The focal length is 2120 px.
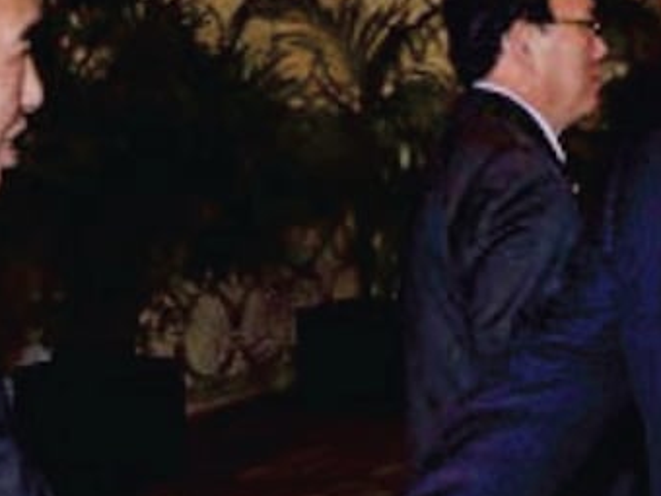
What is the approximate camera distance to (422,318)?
126 inches

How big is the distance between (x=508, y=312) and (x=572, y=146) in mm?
4465

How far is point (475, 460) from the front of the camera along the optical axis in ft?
8.52

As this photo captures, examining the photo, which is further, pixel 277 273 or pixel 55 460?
pixel 277 273

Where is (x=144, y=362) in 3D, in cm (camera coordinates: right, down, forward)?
(-59, 37, 675)

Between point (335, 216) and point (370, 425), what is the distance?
789 mm

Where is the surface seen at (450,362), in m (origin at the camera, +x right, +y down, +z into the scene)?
(0.18, 0.17, 3.13)

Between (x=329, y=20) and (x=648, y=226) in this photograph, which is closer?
(x=648, y=226)

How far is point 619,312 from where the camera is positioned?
2338mm

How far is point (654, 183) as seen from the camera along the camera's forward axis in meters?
2.30

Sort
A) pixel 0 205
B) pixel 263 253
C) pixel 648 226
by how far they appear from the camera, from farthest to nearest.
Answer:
pixel 263 253, pixel 0 205, pixel 648 226

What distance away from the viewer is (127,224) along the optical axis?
6460mm

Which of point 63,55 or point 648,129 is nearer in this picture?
point 648,129

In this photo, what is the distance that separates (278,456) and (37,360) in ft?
2.92

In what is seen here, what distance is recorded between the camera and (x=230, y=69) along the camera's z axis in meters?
6.86

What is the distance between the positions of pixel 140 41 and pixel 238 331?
7.14 feet

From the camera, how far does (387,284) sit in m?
8.15

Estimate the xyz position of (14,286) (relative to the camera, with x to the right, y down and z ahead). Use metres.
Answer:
(-1.01, 0.12, 6.80)

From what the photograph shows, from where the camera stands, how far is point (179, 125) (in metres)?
6.54

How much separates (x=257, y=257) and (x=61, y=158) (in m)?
1.17

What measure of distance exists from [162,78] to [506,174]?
349cm

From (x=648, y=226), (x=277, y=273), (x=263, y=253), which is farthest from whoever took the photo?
(x=277, y=273)

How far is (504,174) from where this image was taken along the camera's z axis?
3.11m
